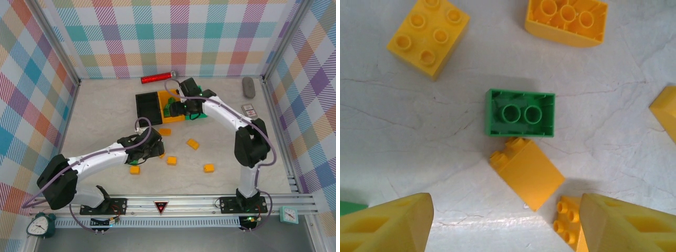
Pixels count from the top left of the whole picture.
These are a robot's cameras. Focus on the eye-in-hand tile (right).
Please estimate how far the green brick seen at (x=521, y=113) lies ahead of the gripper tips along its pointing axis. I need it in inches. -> 2.7 inches.
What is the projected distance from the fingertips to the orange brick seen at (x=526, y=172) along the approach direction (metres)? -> 0.040 metres.
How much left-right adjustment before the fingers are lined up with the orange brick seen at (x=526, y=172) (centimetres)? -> Right: 1.3 centimetres.
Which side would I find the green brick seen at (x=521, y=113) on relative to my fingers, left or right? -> Right.
